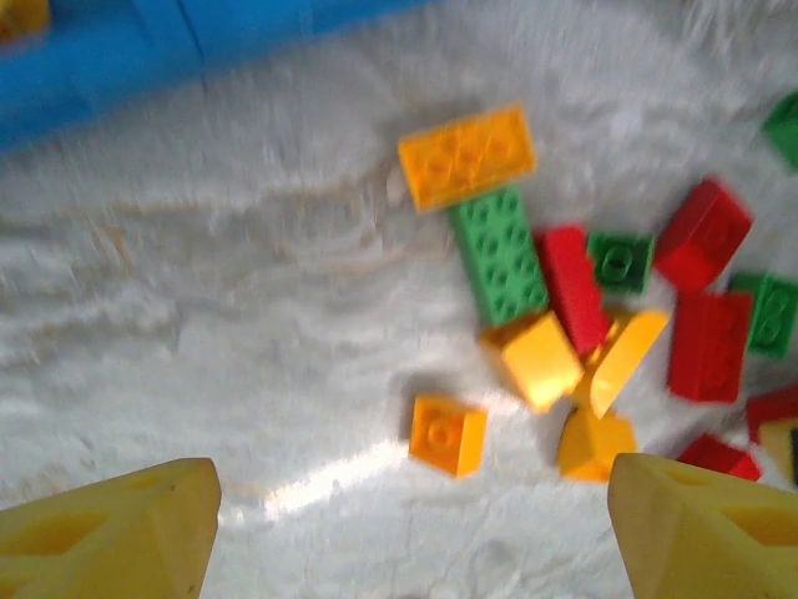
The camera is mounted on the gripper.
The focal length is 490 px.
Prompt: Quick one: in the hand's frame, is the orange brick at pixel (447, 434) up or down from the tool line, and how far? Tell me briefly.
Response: It's 8.8 centimeters down.

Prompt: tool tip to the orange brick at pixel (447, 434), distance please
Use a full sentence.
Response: The distance separating the orange brick at pixel (447, 434) from the fingertips is 14.7 centimeters.

